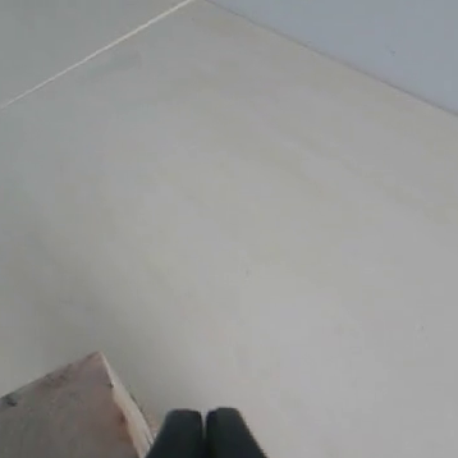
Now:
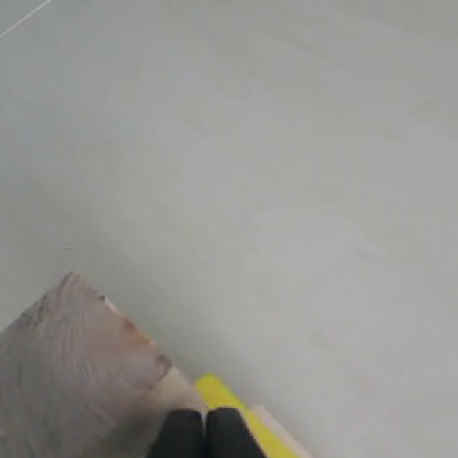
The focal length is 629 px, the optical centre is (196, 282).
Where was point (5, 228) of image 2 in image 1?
[9, 273]
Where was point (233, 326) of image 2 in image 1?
[217, 385]
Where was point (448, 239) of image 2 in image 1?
[421, 320]
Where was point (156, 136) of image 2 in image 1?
[159, 199]
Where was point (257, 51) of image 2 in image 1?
[259, 131]
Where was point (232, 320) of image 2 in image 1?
[216, 379]
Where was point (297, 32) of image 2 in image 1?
[296, 117]
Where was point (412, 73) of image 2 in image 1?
[398, 165]
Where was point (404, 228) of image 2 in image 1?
[382, 306]
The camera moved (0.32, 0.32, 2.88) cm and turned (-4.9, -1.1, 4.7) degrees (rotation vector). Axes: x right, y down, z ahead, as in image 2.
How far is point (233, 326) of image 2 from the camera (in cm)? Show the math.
Match in image 1: (217, 385)
Lens distortion: small
Without the rotation = (217, 385) rotated by (4.9, 1.1, -4.7) degrees = (235, 328)
Disparity in x = 235 - 233 = 2 px, too small to triangulate
Estimated depth ~ 39.6 cm
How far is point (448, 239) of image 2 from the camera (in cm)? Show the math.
Match in image 1: (421, 320)
Lens distortion: small
Without the rotation = (421, 320) rotated by (4.9, 1.1, -4.7) degrees = (435, 247)
Disparity in x = 435 - 448 = -13 px
Pixels from centre = 435 - 196 = 239 px
Depth = (focal length * move right - pixels from centre * move ahead) / disparity = (629 * 0.32 - 239 * 2.88) / (-13) = (201.28 - 688.32) / (-13) = -487.04 / (-13) = 37.5 cm
